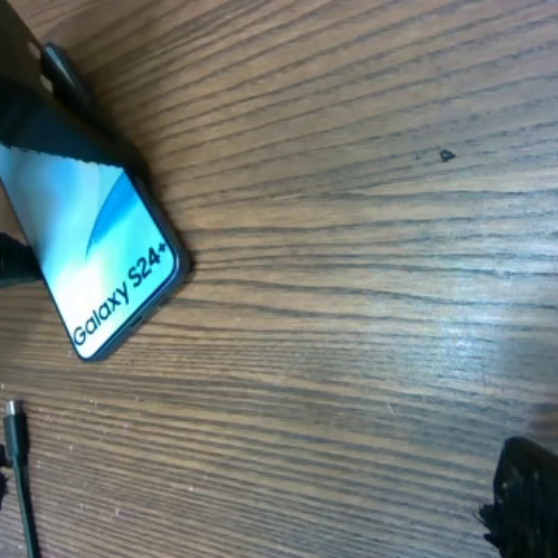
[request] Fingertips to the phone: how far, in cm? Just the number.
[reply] 16.3
